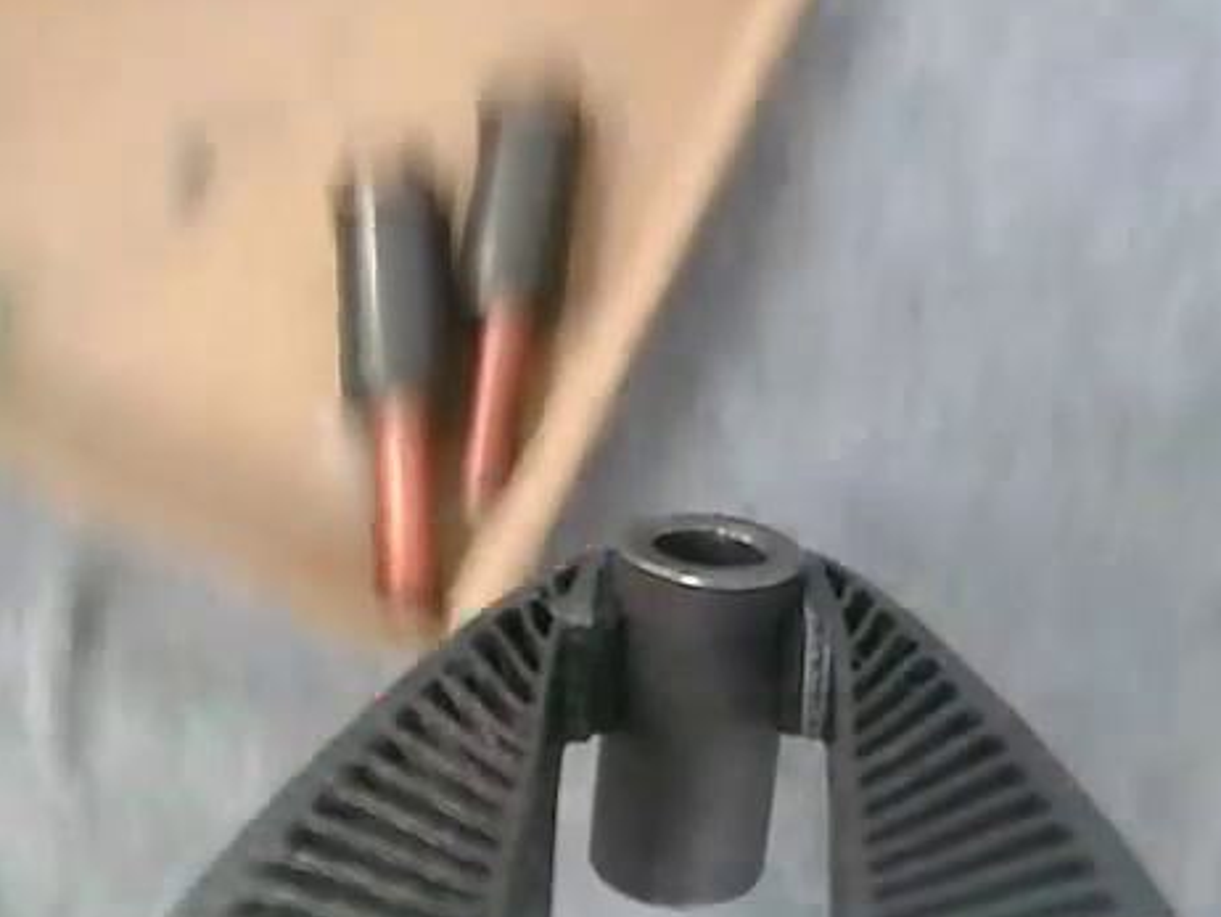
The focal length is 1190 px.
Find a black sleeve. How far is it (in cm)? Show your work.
Position in the image: (691, 712)
Endpoints: (694, 904), (714, 516)
Size in pixels = √((714 - 694)² + (904 - 516)²) = 389 px
Physical size ≈ 3.8 cm
Distance = focal length · physical size / size in pixels = 1190 · 3.8 / 389 = 11.6 cm
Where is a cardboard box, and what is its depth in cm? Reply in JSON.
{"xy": [149, 1], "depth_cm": 23.6}
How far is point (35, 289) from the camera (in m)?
0.208
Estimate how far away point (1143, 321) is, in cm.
24.5
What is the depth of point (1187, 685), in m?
0.209
